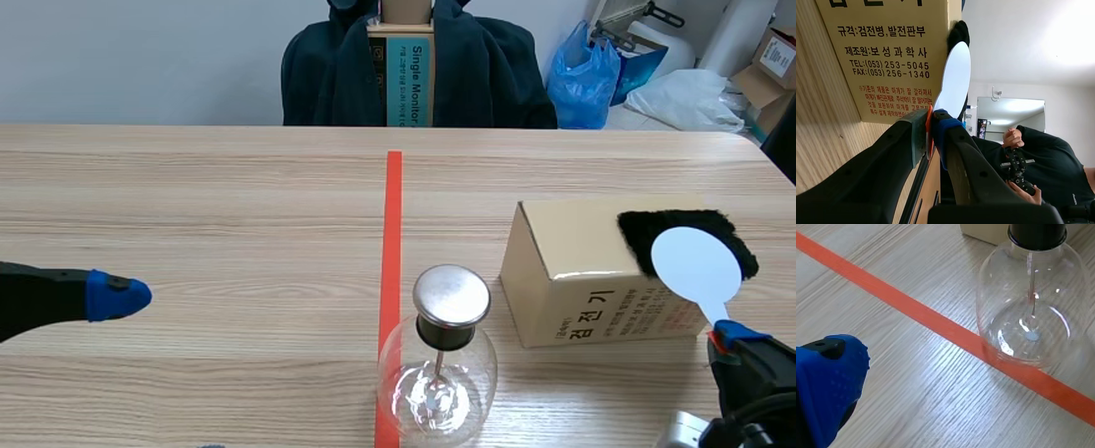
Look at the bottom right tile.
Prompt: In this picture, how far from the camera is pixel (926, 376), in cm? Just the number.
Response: 34

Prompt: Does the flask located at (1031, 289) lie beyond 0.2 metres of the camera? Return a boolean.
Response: True

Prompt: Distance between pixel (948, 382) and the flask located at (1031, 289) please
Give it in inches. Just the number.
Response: 4

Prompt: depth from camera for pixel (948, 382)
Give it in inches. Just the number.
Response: 13

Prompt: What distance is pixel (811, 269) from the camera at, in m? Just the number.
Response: 0.45

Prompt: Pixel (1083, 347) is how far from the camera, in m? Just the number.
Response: 0.33

